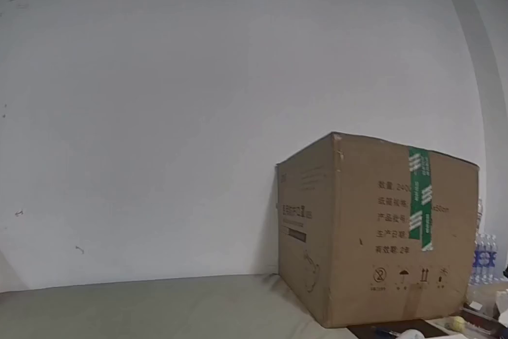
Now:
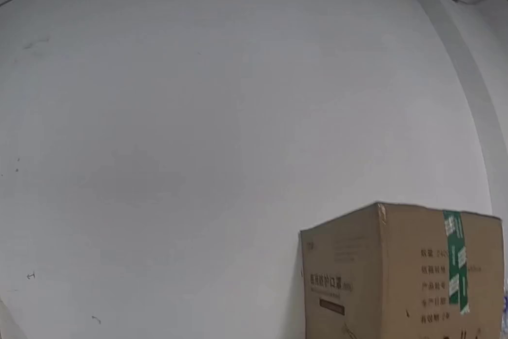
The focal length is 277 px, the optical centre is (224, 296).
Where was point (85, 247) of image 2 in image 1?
[69, 182]
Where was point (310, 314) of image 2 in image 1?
[282, 245]
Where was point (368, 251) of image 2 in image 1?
[323, 179]
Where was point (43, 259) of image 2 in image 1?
[30, 196]
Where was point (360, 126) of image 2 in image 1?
[345, 65]
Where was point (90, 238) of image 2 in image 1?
[73, 173]
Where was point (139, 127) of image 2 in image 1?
[120, 66]
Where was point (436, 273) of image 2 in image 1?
[394, 206]
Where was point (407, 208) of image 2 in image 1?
[365, 139]
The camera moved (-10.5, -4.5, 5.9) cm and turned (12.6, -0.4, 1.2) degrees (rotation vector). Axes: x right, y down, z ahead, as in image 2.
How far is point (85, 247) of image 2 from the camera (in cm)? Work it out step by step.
Same point in image 1: (69, 182)
Lens distortion: too large to triangulate
Depth ≈ 112.5 cm
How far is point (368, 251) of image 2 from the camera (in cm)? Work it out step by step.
Same point in image 1: (323, 179)
Lens distortion: too large to triangulate
Depth ≈ 62.6 cm
